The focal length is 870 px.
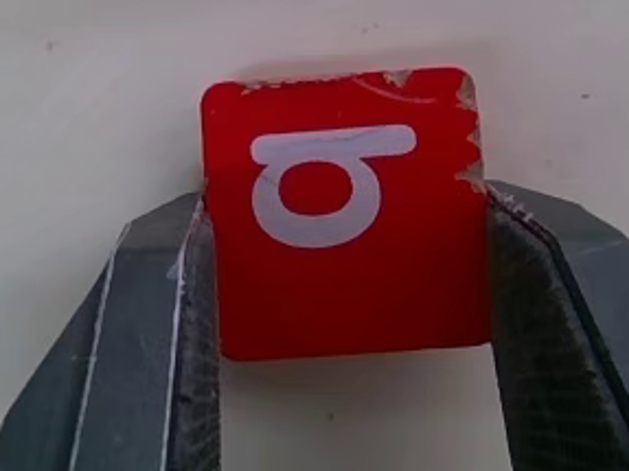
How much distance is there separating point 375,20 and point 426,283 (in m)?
0.037

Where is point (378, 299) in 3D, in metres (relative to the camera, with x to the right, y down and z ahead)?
(0.007, 0.007, 0.094)

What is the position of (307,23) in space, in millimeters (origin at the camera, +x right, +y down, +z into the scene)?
(-1, -28, 111)

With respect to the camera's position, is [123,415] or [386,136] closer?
[123,415]

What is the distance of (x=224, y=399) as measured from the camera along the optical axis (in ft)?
0.341

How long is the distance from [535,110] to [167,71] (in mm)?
48

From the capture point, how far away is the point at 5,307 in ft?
0.349

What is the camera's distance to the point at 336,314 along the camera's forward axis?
0.308ft

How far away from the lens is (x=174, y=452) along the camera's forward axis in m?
0.063

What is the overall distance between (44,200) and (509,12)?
0.213ft

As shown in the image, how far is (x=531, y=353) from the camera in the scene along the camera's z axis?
0.082 metres

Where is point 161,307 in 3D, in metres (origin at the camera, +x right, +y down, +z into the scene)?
(-0.013, 0.006, 0.073)

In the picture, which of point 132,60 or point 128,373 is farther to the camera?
point 132,60

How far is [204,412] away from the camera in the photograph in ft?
0.248

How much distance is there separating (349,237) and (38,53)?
48 millimetres

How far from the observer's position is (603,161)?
0.367ft

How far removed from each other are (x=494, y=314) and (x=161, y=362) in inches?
1.60

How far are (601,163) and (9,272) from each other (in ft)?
0.250

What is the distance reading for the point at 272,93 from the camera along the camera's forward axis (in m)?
0.097

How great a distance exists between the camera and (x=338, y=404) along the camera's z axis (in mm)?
104

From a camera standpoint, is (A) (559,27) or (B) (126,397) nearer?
(B) (126,397)
